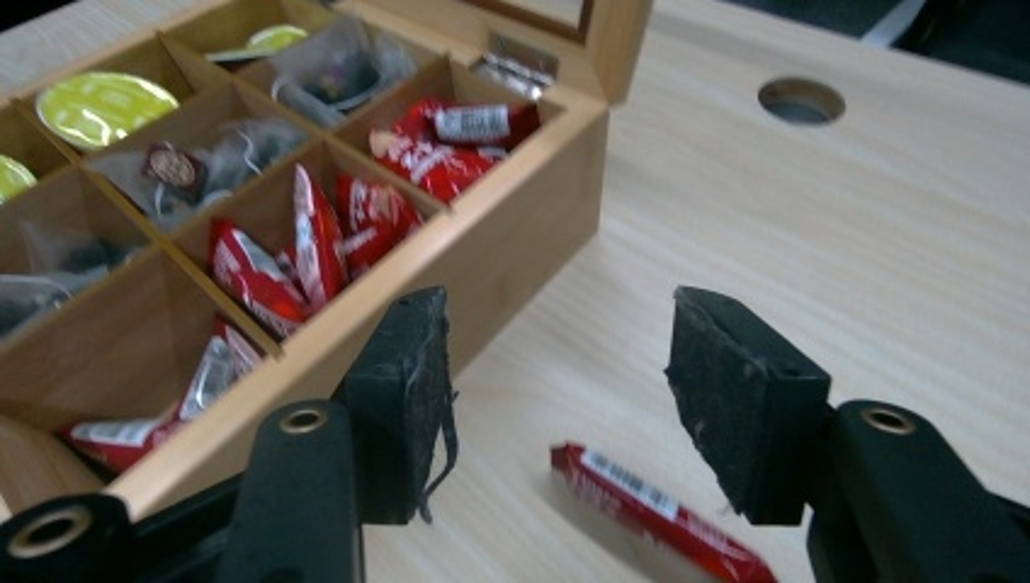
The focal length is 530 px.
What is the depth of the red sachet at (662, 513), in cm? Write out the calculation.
Real size ≈ 1.5 cm
Opposite edges: (647, 538), (672, 499)
Apparent size = √((672 - 647)² + (538 - 499)²) = 46 px
Distance = focal length · real size / apparent size = 530 · 1.5 / 46 = 17.3 cm
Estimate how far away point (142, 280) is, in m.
0.178
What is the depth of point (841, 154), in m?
0.291
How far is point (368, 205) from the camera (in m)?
0.191
